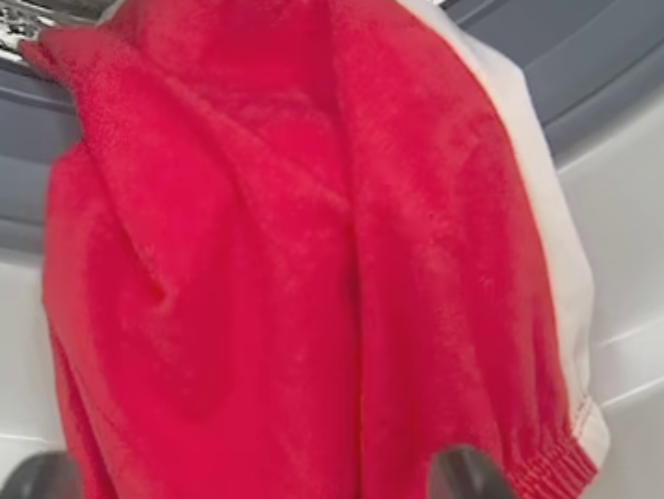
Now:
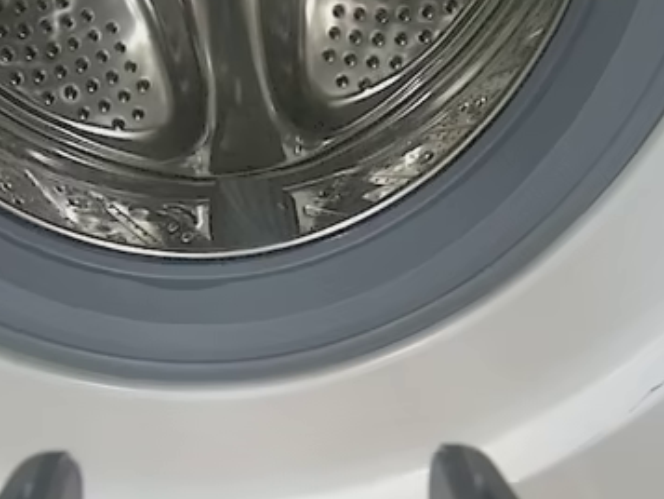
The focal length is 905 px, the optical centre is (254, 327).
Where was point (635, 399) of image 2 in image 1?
out of view
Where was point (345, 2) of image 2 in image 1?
out of view
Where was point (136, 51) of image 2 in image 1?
out of view
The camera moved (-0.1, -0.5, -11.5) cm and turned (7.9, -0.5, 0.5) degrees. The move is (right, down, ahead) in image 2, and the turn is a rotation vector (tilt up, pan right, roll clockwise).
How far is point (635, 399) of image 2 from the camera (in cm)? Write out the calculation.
Match in image 1: out of view, so can't triangulate
Estimated depth: about 35.3 cm
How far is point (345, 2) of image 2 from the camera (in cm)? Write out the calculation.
Match in image 1: out of view, so can't triangulate
Estimated depth: about 61.2 cm
